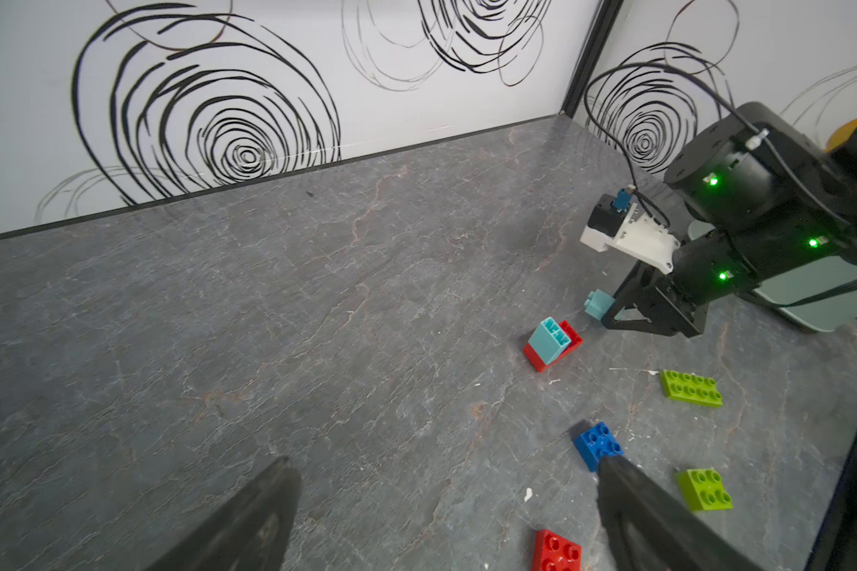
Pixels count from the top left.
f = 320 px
Prompt: The distance from the gripper fingertips to the light blue block at x=550, y=339 is what?
A. 146 millimetres
B. 258 millimetres
C. 47 millimetres
D. 83 millimetres
Response: B. 258 millimetres

Prompt: How far ahead of your fingertips is the small lime brick at x=705, y=496, counting only the way the gripper faces?
A. 121 millimetres
B. 78 millimetres
C. 51 millimetres
D. 188 millimetres
Response: A. 121 millimetres

Prompt: Tell me whether the small lime brick at x=705, y=496 is left or right of the end effector.
A. right
B. left
Response: A. right

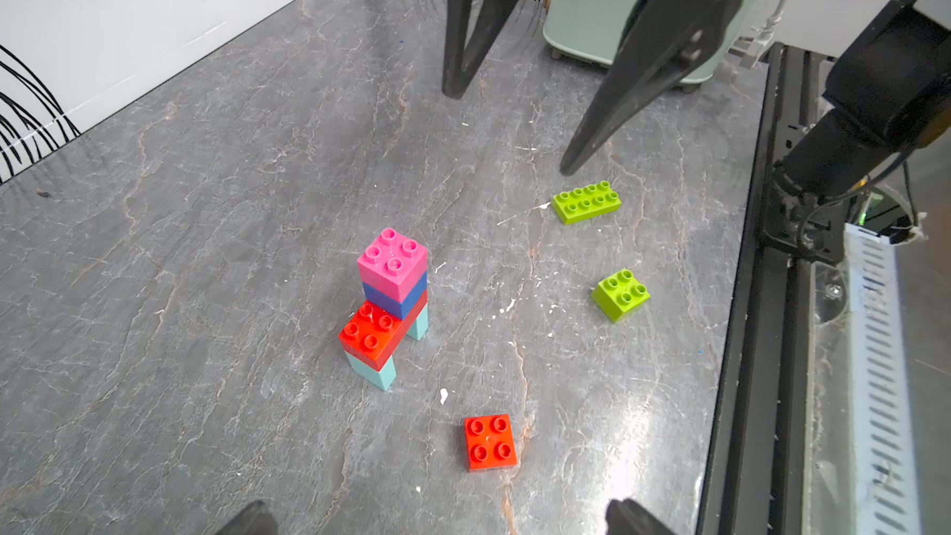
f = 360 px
Prompt: The distance from the gripper fingertips to the pink brick at x=395, y=259 is what?
A. 307 millimetres
B. 33 millimetres
C. 69 millimetres
D. 145 millimetres
Response: D. 145 millimetres

Prompt: How far ahead of your fingertips is the lime green brick at x=582, y=203, counting only the way the gripper faces?
A. 304 millimetres
B. 197 millimetres
Response: A. 304 millimetres

Prompt: Tell me whether the lime green brick at x=582, y=203 is left or right of the end effector.
A. right
B. left
Response: A. right

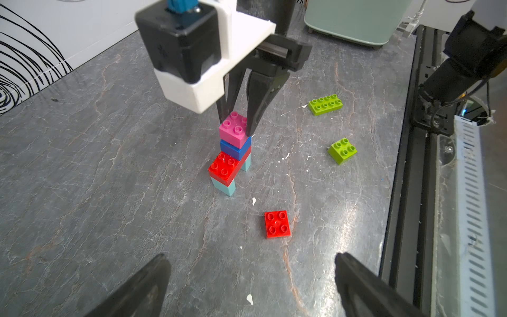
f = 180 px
Prompt: The distance from the gripper fingertips to the blue brick at x=236, y=152 is what?
A. 252 millimetres
B. 147 millimetres
Response: B. 147 millimetres

Prompt: How far ahead of your fingertips is the pink brick at x=233, y=127, counting only the way the gripper faces?
A. 76 millimetres
B. 146 millimetres
C. 40 millimetres
Response: B. 146 millimetres

Prompt: Tell me whether the pink brick at x=233, y=127 is left or right of the end effector.
A. left
B. right
Response: A. left

